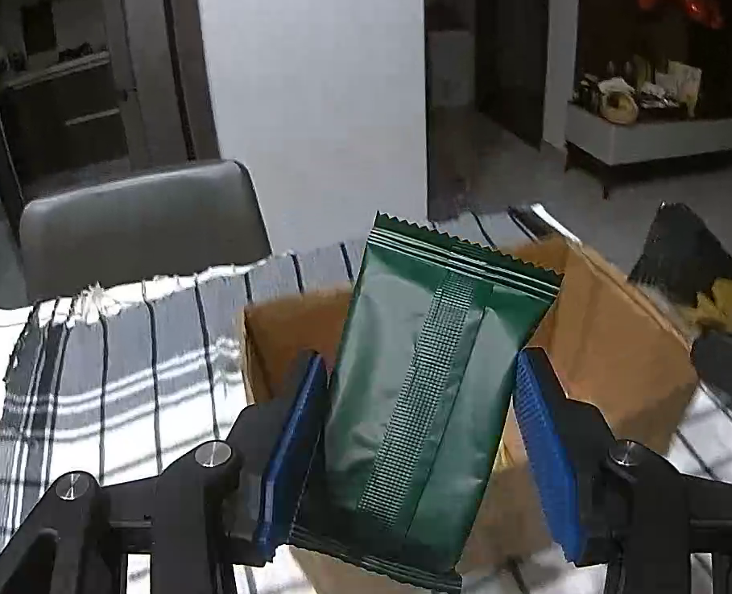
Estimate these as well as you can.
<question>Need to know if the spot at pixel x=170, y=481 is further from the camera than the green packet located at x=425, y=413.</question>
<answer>no</answer>
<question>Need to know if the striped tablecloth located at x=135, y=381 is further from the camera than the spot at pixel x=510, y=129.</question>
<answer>no</answer>
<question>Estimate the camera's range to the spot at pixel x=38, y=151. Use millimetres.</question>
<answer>2731 mm</answer>
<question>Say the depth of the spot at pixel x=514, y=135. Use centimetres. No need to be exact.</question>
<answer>289 cm</answer>
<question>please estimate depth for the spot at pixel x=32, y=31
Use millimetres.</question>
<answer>2538 mm</answer>
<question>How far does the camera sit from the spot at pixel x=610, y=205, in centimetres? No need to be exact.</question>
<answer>208 cm</answer>
